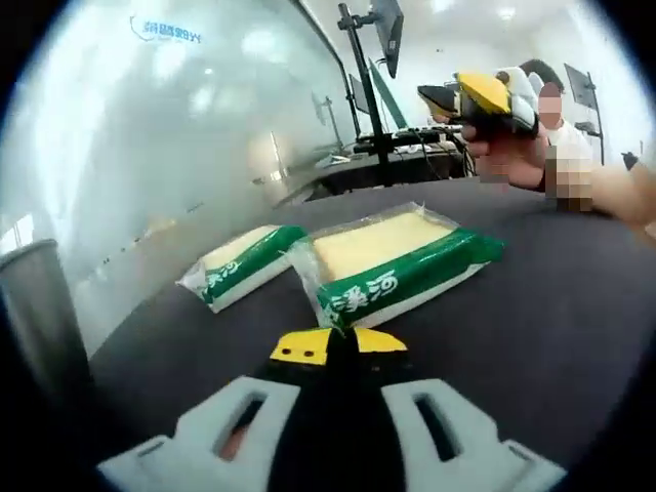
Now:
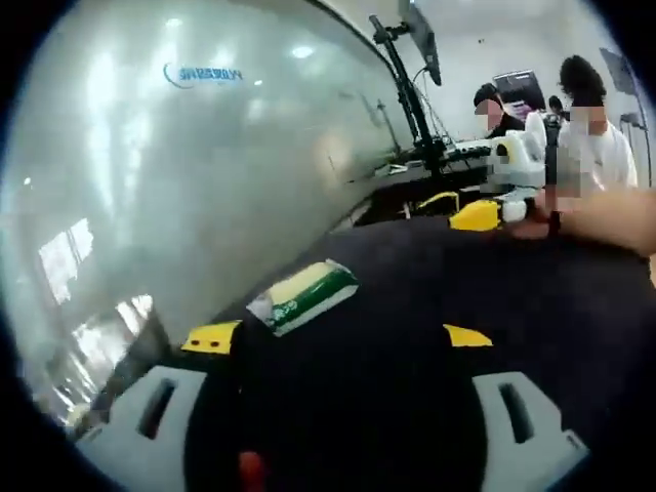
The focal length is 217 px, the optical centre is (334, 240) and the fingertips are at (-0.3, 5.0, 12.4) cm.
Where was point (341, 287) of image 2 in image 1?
[293, 242]
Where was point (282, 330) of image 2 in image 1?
[220, 303]
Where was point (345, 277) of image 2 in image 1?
[298, 231]
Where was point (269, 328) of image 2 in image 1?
[202, 298]
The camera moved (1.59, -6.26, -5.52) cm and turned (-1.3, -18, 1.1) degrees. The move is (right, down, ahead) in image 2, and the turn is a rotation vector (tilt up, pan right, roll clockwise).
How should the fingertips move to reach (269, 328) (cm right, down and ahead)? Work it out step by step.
In image 1: (202, 298)
Lens distortion: large, but it mostly cancels out here
Corrected for the turn = (202, 298) rotated by (1.3, 18, -1.1) degrees = (284, 288)
Shift in y = 288 - 328 = -40 px
Pixels from centre = 288 - 240 = 48 px
Depth = (focal length · move down - pixels from centre · move ahead) / shift = (217 · (-6.26) - 48 · (-5.52)) / (-40) = (-1358.42 - (-264.96)) / (-40) = -1093.46 / (-40) = 27.3 cm
Right of the camera ≈ -8.9 cm
Down from the camera ≈ 12.1 cm
Offset = (right, down, depth) - fingertips = (-8.9, 12.1, 27.3) - (-0.3, 5.0, 12.4) = (-8.6, 7.1, 14.9) cm
Would the fingertips close on that exact spot? no
